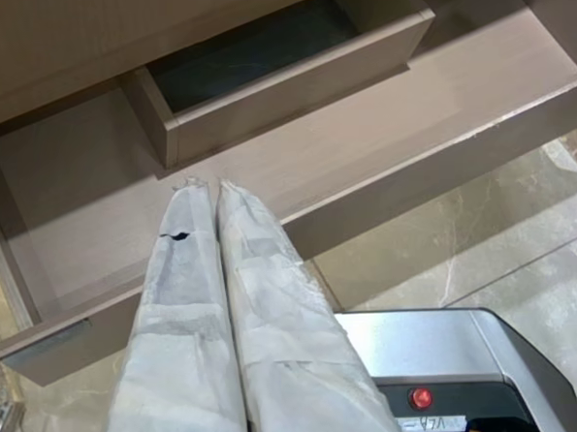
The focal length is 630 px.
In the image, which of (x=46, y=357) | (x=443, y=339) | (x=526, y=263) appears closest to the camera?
(x=46, y=357)

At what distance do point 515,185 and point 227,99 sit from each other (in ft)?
2.33

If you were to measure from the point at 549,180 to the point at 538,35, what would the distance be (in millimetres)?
324

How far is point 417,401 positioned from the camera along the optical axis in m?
0.87

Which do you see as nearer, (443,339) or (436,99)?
(443,339)

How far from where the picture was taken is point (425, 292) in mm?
1199

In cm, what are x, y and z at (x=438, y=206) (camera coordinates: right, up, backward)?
(27.5, 1.5, -127.0)

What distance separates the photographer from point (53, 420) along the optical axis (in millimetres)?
976

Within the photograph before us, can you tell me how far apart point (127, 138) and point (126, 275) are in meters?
0.21

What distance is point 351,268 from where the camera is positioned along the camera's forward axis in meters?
1.19

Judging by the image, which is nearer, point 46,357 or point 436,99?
point 46,357

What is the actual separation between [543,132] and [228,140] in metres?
0.45

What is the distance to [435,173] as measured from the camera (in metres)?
0.87

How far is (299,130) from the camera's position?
3.202 ft

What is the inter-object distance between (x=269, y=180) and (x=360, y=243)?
336 mm

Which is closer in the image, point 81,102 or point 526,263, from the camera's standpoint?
point 81,102

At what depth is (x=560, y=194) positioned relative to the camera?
52.27 inches

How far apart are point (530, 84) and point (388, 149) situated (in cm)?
25.8

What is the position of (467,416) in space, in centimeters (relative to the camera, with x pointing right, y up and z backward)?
(22.9, -26.6, -87.5)

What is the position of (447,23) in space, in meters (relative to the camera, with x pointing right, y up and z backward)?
(0.250, 0.314, -1.102)

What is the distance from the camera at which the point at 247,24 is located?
1.05m

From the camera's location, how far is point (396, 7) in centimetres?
97.6

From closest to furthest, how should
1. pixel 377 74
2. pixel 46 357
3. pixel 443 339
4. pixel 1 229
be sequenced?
pixel 46 357 → pixel 1 229 → pixel 443 339 → pixel 377 74
